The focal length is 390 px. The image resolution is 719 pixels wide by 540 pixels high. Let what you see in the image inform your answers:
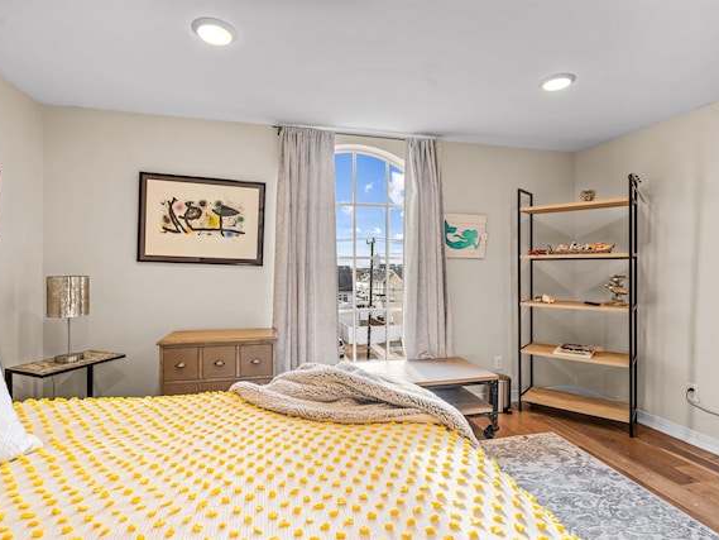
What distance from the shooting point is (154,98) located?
2642 millimetres

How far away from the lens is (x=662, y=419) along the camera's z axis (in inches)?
119

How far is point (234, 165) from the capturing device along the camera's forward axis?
10.2 ft

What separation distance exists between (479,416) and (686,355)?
5.22 feet

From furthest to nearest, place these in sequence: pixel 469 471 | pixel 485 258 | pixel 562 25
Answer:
1. pixel 485 258
2. pixel 562 25
3. pixel 469 471

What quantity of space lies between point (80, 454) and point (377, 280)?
2549 mm

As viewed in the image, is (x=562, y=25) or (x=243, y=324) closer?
(x=562, y=25)

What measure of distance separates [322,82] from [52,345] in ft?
8.54

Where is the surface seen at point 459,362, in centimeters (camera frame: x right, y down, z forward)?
(84, 77, 327)

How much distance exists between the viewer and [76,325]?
2.84 m

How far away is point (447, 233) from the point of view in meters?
3.51

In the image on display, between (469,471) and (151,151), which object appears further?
(151,151)

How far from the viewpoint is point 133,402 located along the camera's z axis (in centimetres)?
177

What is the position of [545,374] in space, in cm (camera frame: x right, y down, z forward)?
(182, 102, 380)

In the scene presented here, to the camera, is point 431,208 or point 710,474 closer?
point 710,474

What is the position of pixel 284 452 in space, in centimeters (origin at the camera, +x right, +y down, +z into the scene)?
(-24, 59, 128)

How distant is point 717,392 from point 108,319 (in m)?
4.33

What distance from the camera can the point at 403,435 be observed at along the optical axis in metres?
1.41

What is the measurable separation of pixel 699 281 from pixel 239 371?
3294 mm

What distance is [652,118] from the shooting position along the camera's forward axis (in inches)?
116

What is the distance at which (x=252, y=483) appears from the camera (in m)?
1.10

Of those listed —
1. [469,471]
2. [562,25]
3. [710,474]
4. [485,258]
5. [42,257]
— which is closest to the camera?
[469,471]

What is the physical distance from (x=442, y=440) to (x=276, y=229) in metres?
2.16
